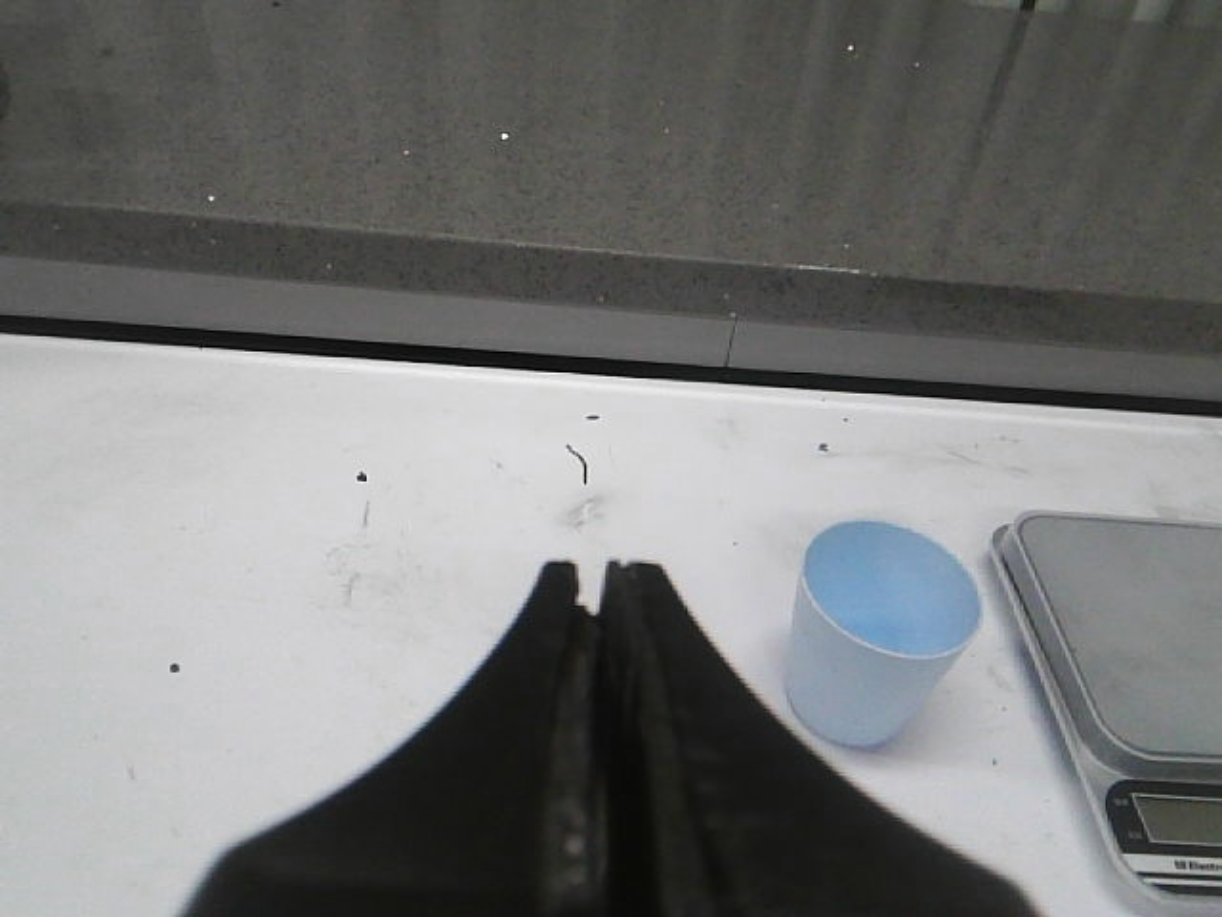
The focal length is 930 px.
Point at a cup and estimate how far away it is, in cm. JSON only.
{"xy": [888, 602], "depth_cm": 44.3}
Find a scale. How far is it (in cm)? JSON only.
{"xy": [1117, 597], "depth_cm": 46.1}
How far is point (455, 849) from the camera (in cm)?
6.0
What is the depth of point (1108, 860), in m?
0.395
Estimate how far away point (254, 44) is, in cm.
77.1
